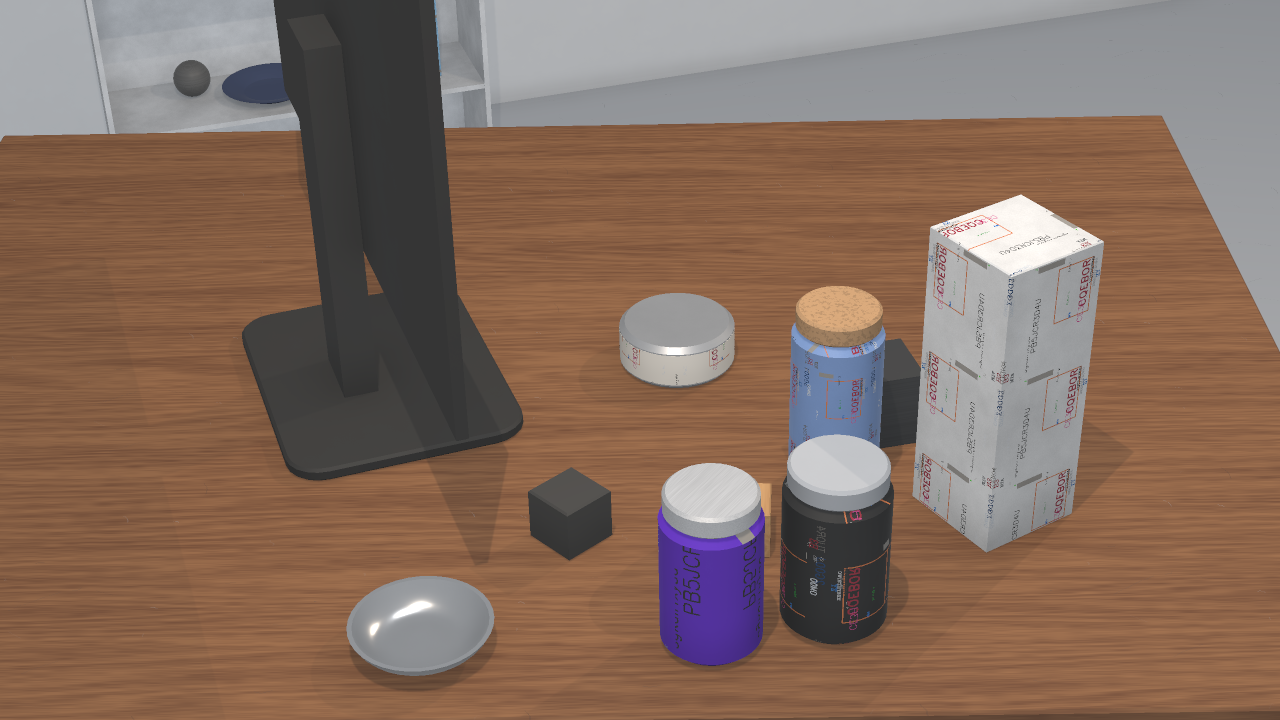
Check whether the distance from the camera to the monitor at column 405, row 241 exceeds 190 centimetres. No
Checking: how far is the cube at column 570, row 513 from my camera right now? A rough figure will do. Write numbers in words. One hundred twenty-eight centimetres
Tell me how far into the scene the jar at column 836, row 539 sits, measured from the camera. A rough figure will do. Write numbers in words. One hundred seventeen centimetres
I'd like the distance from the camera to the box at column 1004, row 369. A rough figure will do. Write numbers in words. One hundred twenty-two centimetres
